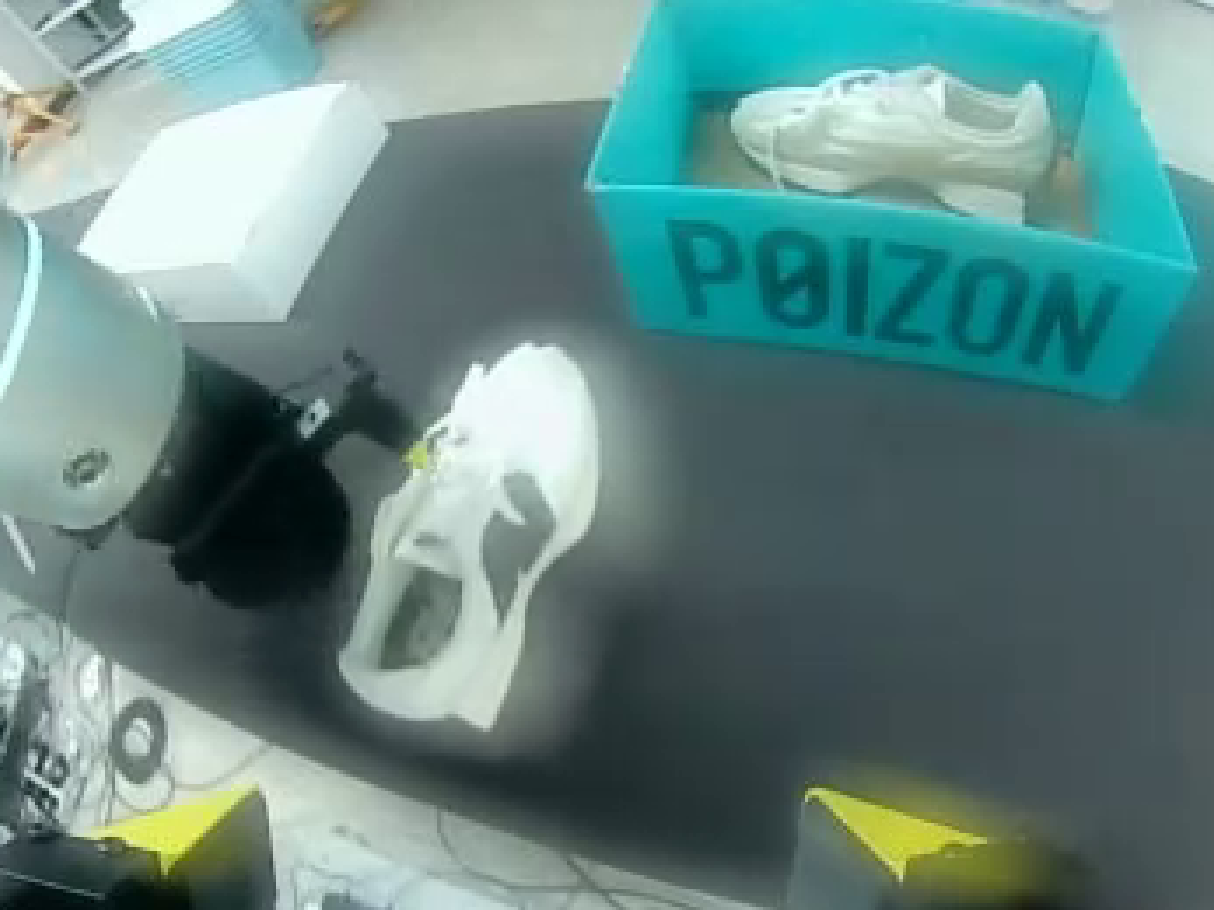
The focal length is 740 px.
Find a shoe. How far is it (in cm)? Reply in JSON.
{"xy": [502, 498], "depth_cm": 48.4}
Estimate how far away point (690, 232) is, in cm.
45.2
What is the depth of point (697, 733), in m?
0.458
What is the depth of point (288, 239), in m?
0.697
